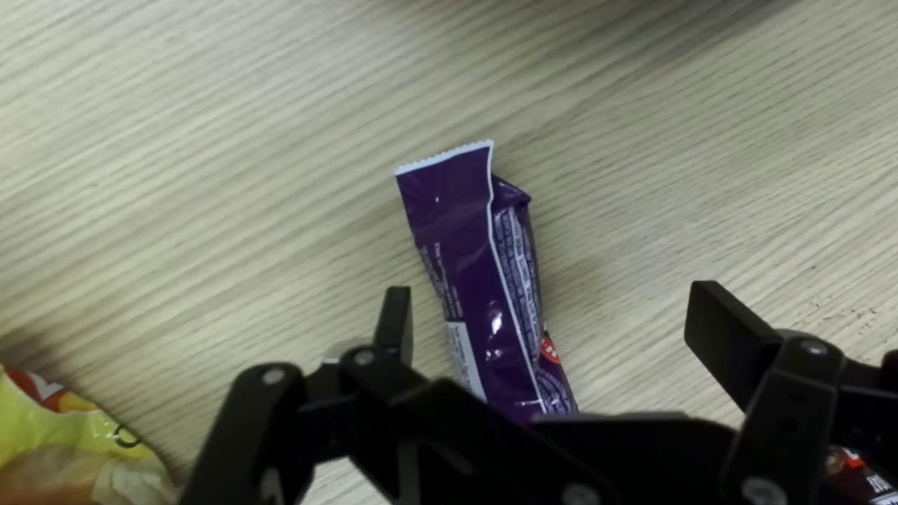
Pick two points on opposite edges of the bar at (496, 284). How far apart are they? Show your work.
Physical size: about 3.4 cm
Endpoints: (440, 301), (538, 272)
Apparent size = sqrt((538 - 440)^2 + (301 - 272)^2) = 102 px
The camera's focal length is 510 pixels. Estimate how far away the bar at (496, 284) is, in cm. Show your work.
Distance = focal length * physical size / apparent size = 510 * 3.4 / 102 = 17.0 cm
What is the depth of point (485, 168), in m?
0.17
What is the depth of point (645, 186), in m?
0.20
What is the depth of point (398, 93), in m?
0.19
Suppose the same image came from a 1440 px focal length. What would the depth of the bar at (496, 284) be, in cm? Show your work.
Distance = focal length * physical size / apparent size = 1440 * 3.4 / 102 = 48.0 cm
